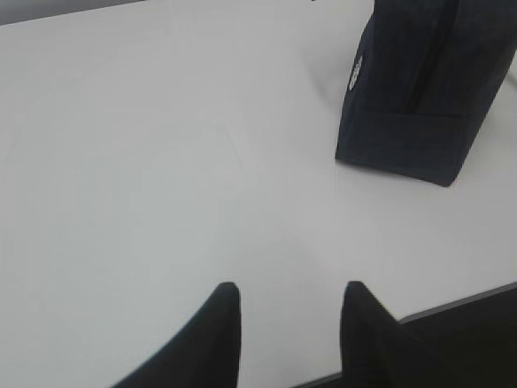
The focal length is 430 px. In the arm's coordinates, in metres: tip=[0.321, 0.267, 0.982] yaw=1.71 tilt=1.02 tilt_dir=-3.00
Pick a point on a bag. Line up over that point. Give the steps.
Bag: at (424, 88)
Where the gripper would land: below the image
Offset right in the image: about 0.106 m
Offset up in the image: about 0.232 m
Image right, in the arm's axes = (cos(yaw), sin(yaw)) = (cos(1.71), sin(1.71)) = (-0.139, 0.990)
Image up, in the arm's axes = (-sin(yaw), cos(yaw)) = (-0.990, -0.139)
Move = offset right * image right + offset up * image up = 0.106 * (-0.139, 0.990) + 0.232 * (-0.990, -0.139) = (-0.244, 0.073) m
Target = tip + move = (0.321, 0.267) + (-0.244, 0.073) = (0.077, 0.340) m
Length of the move = sqrt((-0.244)^2 + 0.073^2) = 0.255 m
Already lined up (within 0.02 m)? 0.255 >= 0.02, so no
